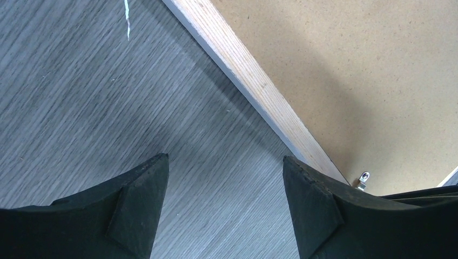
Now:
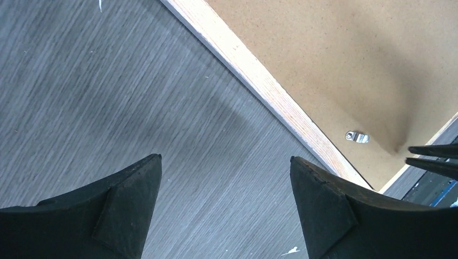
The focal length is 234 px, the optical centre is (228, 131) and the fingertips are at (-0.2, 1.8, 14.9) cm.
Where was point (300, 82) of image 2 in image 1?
[322, 121]
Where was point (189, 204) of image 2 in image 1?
[197, 240]
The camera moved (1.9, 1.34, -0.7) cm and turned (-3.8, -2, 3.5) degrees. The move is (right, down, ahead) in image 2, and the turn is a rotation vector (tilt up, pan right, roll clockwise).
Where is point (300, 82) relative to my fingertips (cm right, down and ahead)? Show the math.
In image 1: (322, 121)
Lens distortion: small
Without the rotation = (322, 121) rotated by (3.8, 2, -3.5) degrees = (331, 99)
Shift in x = 331 − 300 = 31 px
Pixels from centre = 331 − 228 = 103 px
Depth = (focal length × move right − pixels from centre × move ahead) ÷ shift = (234 × 1.9 − 103 × (-0.7)) ÷ 31 = (444.6 − (-72.1)) ÷ 31 = 516.7 ÷ 31 = 16.7 cm
Right of the camera = (x − centre x) × depth ÷ focal length = (300 − 228) × 16.7 ÷ 234 = 5.1 cm
Down from the camera = (y − centre y) × depth ÷ focal length = (82 − 131) × 16.7 ÷ 234 = -3.5 cm
From the fingertips = (right, down, depth) − fingertips = (5.1, -3.5, 16.7) − (-0.2, 1.8, 14.9) = (5.3, -5.3, 1.8) cm
Between the fingers? no
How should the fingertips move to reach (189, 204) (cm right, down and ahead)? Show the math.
In image 1: (197, 240)
Lens distortion: small
Without the rotation = (197, 240) rotated by (3.8, 2, -3.5) degrees = (212, 223)
Shift in x = 212 − 189 = 23 px
Pixels from centre = 212 − 228 = -16 px
Depth = (focal length × move right − pixels from centre × move ahead) ÷ shift = (234 × 1.9 − (-16) × (-0.7)) ÷ 23 = (444.6 − 11.2) ÷ 23 = 433.4 ÷ 23 = 18.8 cm
Right of the camera = (x − centre x) × depth ÷ focal length = (189 − 228) × 18.8 ÷ 234 = -3.1 cm
Down from the camera = (y − centre y) × depth ÷ focal length = (204 − 131) × 18.8 ÷ 234 = 5.9 cm
From the fingertips = (right, down, depth) − fingertips = (-3.1, 5.9, 18.8) − (-0.2, 1.8, 14.9) = (-2.9, 4.1, 3.9) cm
Between the fingers? no
